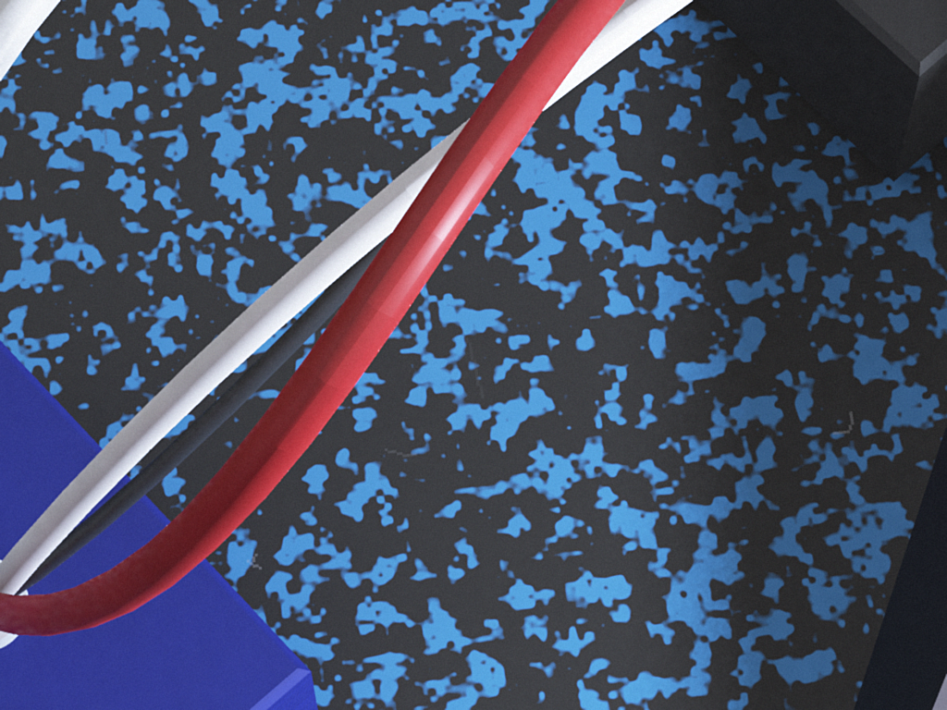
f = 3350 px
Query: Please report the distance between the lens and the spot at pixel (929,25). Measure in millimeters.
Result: Roughly 804 mm.
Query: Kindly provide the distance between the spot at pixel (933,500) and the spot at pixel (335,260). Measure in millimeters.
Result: Roughly 250 mm.
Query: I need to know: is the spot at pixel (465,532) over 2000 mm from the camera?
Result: No.
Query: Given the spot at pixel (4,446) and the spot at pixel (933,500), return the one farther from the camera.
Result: The spot at pixel (4,446).
